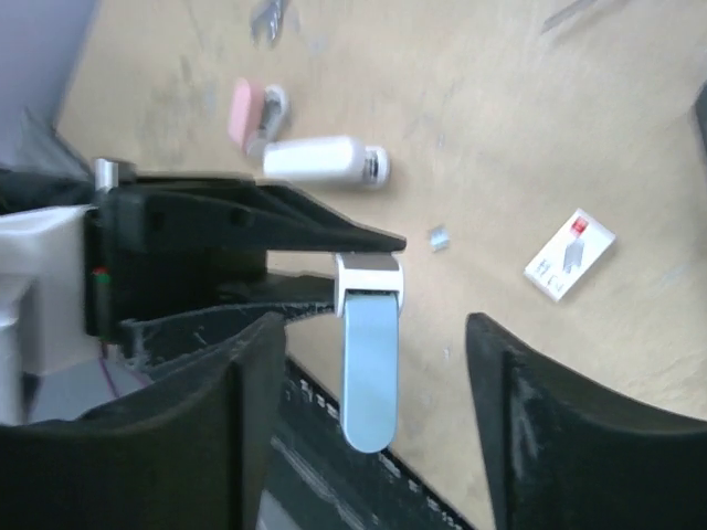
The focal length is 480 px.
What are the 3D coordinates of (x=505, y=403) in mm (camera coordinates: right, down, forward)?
(35, 32, 107)

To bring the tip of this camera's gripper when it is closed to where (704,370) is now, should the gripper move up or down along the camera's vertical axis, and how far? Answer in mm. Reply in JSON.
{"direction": "down", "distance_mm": 49}

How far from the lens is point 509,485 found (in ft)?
0.34

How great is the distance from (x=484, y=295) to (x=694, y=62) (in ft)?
0.66

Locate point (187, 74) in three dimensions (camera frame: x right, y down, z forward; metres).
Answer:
(-0.174, -0.200, 0.516)

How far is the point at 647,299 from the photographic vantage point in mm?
302

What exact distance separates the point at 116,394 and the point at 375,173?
1.303 feet

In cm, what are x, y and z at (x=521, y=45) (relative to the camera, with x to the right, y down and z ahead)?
(12.3, -16.0, 34.4)

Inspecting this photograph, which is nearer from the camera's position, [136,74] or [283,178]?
[283,178]

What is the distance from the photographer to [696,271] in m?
0.29

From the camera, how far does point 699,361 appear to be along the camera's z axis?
11.30 inches

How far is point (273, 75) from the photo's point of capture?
18.03 inches

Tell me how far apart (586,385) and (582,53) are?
313 millimetres

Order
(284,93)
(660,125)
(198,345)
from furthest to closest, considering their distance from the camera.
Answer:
(284,93) → (660,125) → (198,345)

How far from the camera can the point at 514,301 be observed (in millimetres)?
345

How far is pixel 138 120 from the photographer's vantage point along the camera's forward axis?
1.816ft

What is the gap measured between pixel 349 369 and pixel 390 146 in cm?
29.5

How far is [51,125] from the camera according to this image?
652 mm

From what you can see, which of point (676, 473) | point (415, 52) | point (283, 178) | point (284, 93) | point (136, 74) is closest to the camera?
point (676, 473)

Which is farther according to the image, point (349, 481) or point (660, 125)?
point (349, 481)

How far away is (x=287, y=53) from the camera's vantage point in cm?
45.0

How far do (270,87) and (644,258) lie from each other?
13.40 inches

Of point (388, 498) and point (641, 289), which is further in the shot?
point (388, 498)

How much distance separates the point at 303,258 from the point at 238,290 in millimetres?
227

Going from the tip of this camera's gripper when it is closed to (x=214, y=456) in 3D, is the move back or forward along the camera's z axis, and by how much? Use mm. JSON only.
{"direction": "back", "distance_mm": 59}

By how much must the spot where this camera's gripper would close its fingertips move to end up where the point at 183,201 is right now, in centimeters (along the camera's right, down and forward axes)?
(-6.9, -4.1, 3.1)

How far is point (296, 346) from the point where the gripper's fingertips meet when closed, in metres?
0.31
